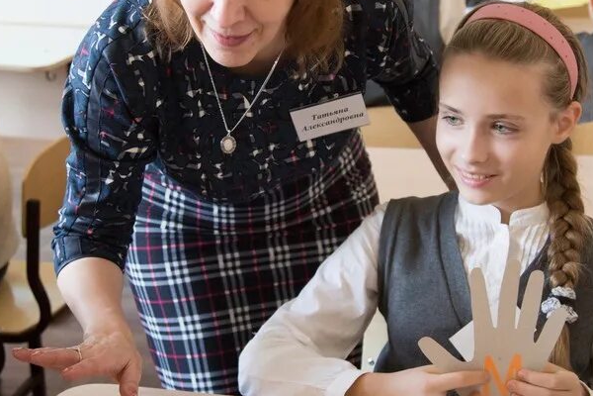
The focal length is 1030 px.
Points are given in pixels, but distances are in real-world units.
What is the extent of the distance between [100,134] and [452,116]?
0.56 m

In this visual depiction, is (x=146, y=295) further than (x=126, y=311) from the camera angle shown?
No

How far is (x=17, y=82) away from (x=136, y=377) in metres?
3.77

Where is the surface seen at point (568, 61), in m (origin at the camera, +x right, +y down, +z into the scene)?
(0.44, -0.22, 1.65)

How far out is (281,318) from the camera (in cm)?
163

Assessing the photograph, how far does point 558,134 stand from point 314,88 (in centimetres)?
41

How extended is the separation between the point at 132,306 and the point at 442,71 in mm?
2458

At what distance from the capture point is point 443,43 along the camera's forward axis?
3470 mm

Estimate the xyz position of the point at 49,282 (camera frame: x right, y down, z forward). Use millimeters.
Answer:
(-662, 227, 2795)

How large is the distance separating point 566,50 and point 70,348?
90cm

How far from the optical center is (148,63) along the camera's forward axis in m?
1.61

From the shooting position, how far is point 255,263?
1.87m

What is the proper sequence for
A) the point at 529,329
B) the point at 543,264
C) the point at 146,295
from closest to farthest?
the point at 529,329 < the point at 543,264 < the point at 146,295

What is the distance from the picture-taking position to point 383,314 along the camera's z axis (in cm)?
170

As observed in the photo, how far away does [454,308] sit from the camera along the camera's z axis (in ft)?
5.36

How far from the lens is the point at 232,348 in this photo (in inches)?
74.3

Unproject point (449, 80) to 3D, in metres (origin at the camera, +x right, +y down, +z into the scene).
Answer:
(0.25, -0.19, 1.64)

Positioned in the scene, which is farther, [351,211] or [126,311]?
[126,311]

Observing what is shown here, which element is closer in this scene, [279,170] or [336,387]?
[336,387]

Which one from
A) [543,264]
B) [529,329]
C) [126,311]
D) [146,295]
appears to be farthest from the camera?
[126,311]

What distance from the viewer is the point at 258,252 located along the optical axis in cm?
186

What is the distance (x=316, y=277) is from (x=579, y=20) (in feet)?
10.1

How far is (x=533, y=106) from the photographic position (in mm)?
1608
